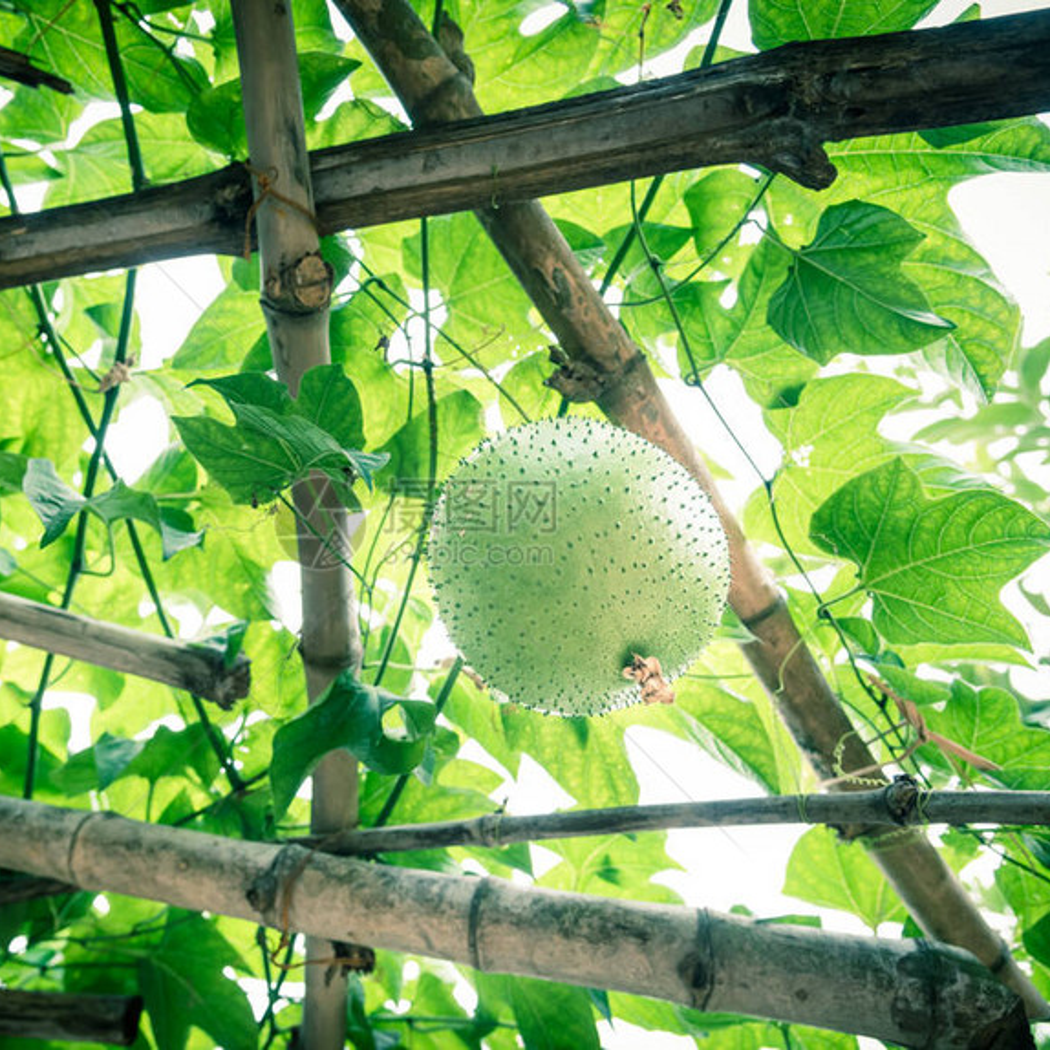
ok so the green leaf at pixel column 932, row 555 and point column 586, row 491, which one is further away from the camera in this shot
=> The farther one is the green leaf at pixel column 932, row 555.
ok so point column 904, row 500 and point column 578, row 869, which one is further away from the camera in this shot
=> The farther one is point column 578, row 869.
Estimate the true distance between the green spiky fruit at pixel column 575, row 564 and point column 578, row 869. In millimetres, please.
=> I get 287 mm.
I want to know how far the green spiky fruit at pixel column 575, row 564 is from the camera. In millimetres, please.
=> Estimated at 398 mm.
